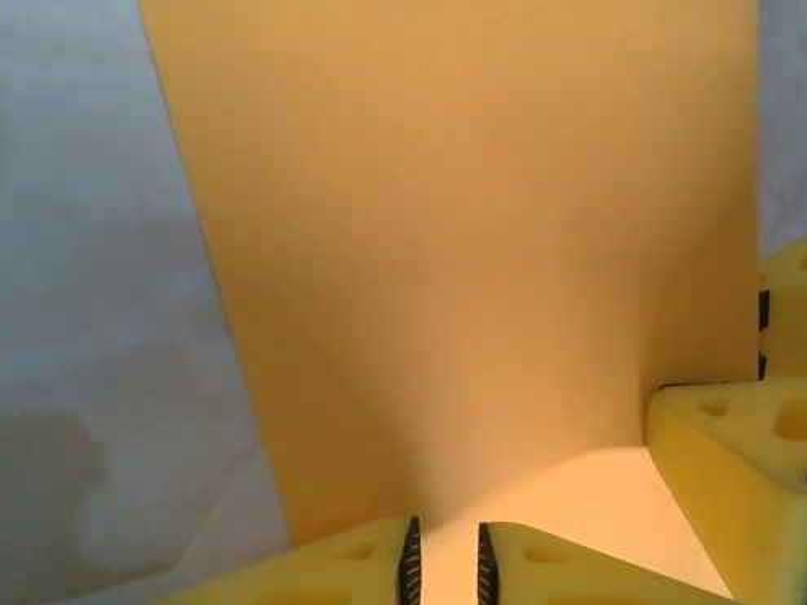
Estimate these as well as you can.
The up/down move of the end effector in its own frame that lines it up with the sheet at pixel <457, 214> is 1.7 in up.
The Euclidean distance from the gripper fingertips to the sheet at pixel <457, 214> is 2.0 in.
